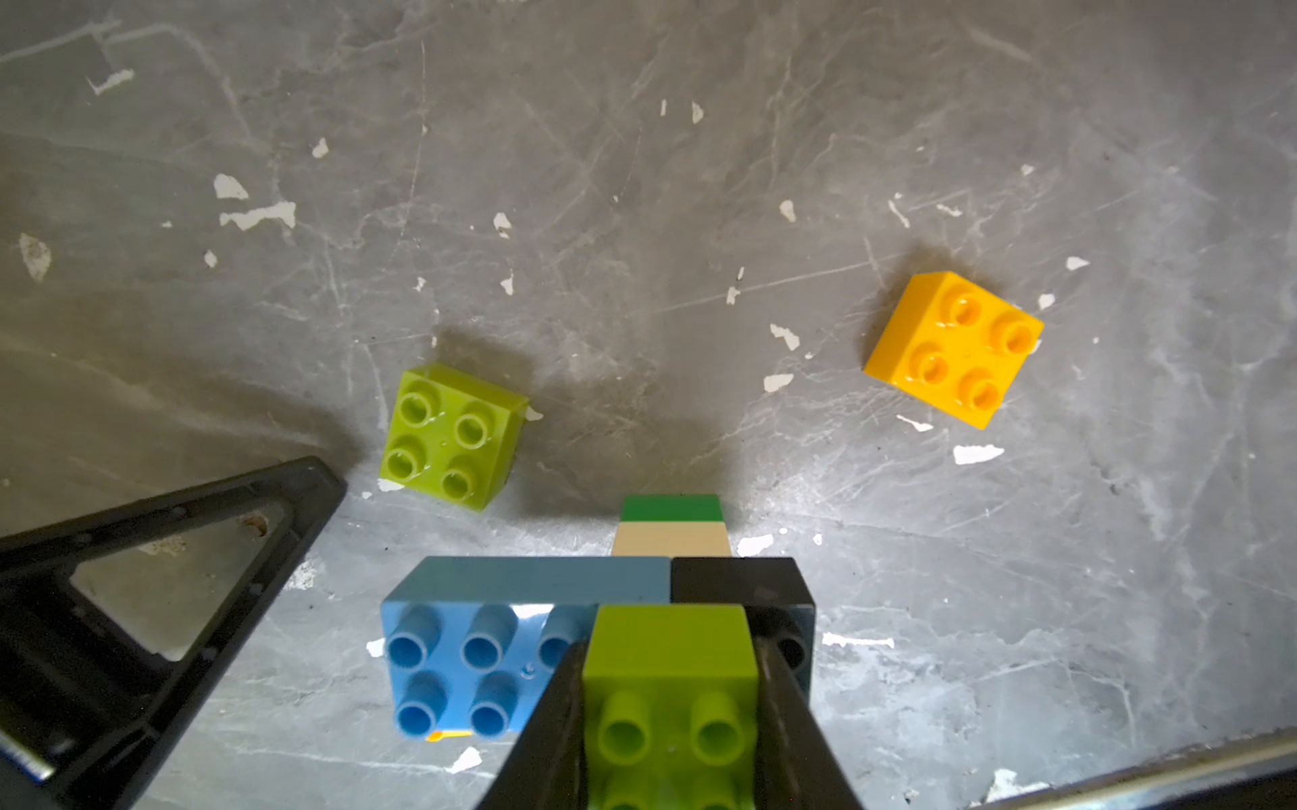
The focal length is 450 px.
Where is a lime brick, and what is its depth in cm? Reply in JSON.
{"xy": [669, 676], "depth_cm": 7.2}
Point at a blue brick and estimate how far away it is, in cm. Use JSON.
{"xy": [484, 619], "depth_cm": 9.4}
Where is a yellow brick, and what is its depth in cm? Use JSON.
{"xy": [956, 341], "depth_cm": 11.8}
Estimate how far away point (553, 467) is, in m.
0.141
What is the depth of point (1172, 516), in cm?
15.3
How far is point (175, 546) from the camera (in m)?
0.142
